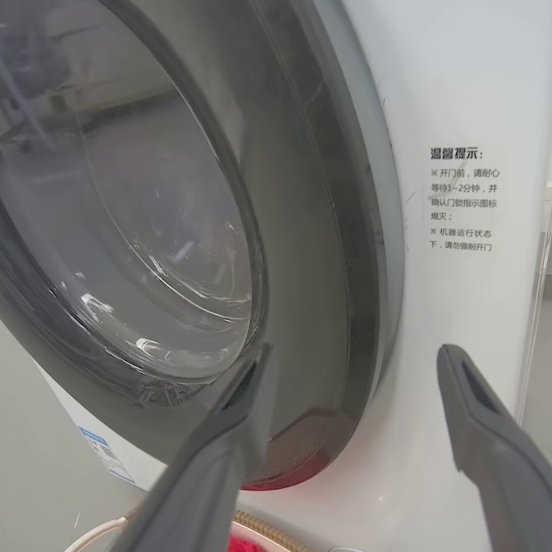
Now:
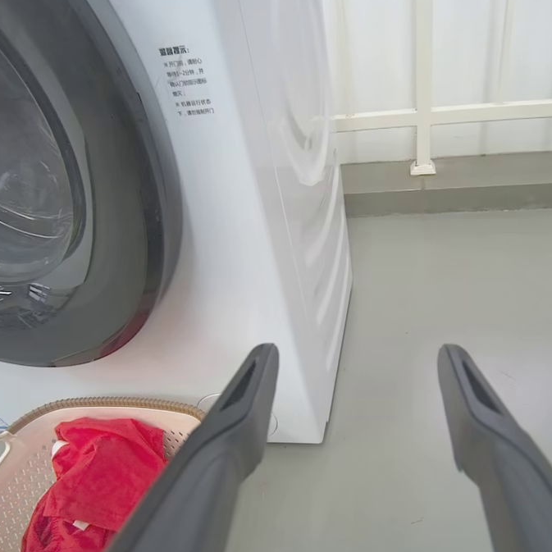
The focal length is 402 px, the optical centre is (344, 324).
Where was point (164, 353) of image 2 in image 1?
[311, 492]
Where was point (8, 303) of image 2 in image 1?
[157, 396]
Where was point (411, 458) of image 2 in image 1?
out of view
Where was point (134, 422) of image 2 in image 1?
[255, 551]
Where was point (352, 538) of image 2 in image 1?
out of view
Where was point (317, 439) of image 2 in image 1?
out of view
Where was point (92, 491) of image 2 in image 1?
out of view
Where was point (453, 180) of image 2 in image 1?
out of view
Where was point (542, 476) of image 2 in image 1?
on the gripper
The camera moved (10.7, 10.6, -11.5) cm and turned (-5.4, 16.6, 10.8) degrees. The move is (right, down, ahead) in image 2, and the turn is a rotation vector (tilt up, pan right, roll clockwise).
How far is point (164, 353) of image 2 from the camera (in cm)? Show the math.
Match in image 1: (311, 492)
Lens distortion: small
Corrected for the turn = (311, 492) rotated by (5.4, -16.6, -10.8) degrees = (222, 471)
Disparity in y = 471 - 353 = 118 px
Pixels from centre = 471 - 324 = 147 px
Depth = (focal length · move down - pixels from centre · move ahead) / disparity = (402 · 10.6 - 147 · (-11.5)) / 118 = (4261.2 - (-1690.5)) / 118 = 5951.7 / 118 = 50.4 cm
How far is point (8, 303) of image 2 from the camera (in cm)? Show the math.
Match in image 1: (157, 396)
Lens distortion: too large to triangulate
Depth ≈ 45.9 cm
